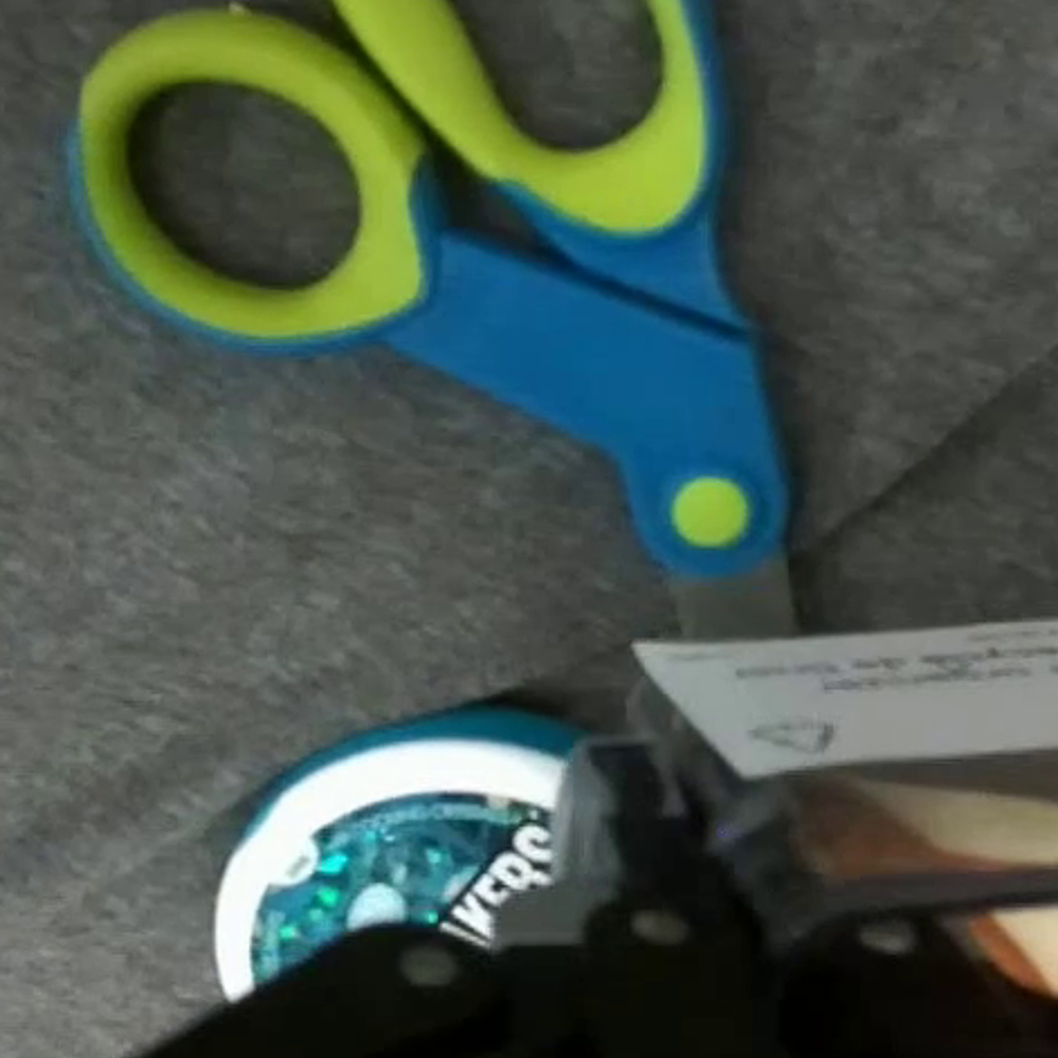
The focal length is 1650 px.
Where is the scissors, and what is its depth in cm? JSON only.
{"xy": [598, 335], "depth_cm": 21.8}
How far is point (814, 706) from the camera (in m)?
0.170
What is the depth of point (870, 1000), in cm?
11.9
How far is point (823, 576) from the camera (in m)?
0.239
